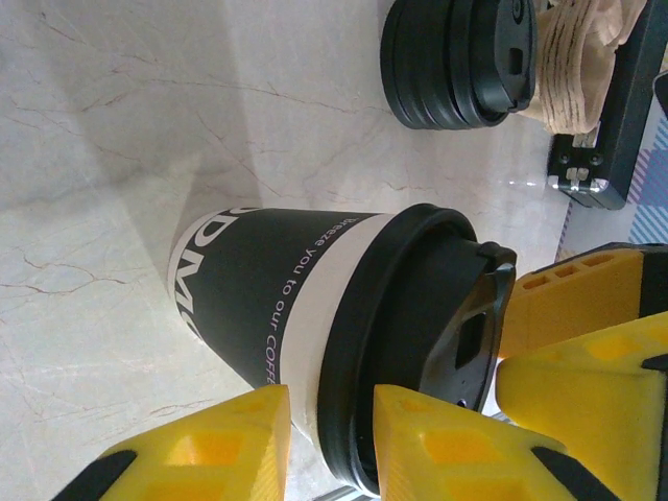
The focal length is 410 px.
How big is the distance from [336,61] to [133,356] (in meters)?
0.183

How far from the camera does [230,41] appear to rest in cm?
18.1

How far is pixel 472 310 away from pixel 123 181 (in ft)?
0.450

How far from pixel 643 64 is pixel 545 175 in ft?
0.524

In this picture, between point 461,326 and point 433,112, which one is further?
point 433,112

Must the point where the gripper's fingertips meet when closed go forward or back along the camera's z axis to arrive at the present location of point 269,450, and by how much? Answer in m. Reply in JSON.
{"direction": "back", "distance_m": 0.027}

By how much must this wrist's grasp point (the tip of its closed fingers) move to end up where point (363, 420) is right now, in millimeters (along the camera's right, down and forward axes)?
(8, 7, 9)

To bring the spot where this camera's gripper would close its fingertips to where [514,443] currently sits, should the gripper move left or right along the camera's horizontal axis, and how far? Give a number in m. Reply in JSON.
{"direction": "right", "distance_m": 0.029}

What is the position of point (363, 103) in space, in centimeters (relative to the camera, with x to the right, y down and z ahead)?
(2.2, -9.1, 25.1)

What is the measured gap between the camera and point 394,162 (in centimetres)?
28.4

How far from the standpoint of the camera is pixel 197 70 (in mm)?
173

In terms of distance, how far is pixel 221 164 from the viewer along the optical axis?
190 mm

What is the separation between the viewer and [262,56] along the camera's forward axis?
0.637ft

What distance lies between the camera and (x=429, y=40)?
228 millimetres

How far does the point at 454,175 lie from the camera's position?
0.350 m

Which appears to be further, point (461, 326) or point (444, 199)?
point (444, 199)

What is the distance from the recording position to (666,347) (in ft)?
0.307

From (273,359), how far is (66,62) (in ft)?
0.406

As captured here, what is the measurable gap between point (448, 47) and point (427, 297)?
17.9cm

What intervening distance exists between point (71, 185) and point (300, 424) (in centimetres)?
11.7

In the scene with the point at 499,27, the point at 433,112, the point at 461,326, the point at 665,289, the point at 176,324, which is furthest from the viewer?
the point at 433,112

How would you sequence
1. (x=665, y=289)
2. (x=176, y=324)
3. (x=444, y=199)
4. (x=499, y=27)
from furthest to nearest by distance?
(x=444, y=199) → (x=499, y=27) → (x=176, y=324) → (x=665, y=289)

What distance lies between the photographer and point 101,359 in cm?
16.8

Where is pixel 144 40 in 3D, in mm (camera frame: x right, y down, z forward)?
(-70, -81, 156)

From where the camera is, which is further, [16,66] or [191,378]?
[191,378]

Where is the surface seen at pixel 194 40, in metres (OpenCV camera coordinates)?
(-0.056, -0.088, 0.169)

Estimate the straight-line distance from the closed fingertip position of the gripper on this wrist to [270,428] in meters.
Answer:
0.026
